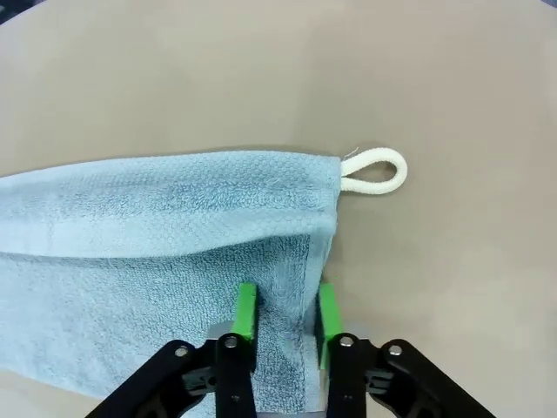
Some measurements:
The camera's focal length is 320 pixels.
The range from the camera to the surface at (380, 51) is 121 millimeters.
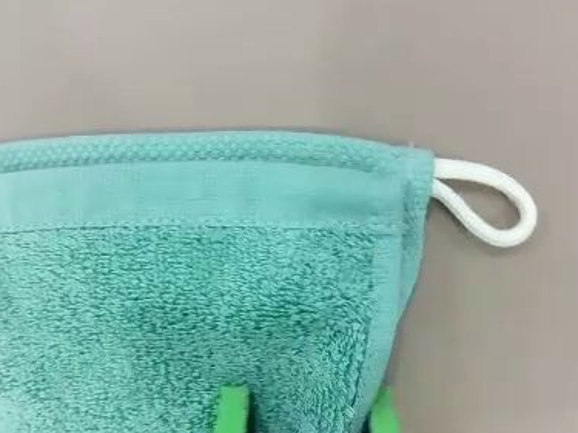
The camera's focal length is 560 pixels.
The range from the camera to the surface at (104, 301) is 153 millimeters.
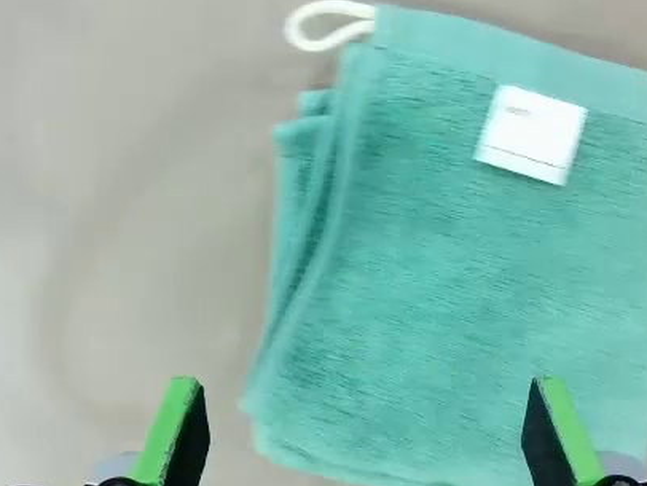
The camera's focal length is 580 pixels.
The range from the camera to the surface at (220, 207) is 259 millimeters.
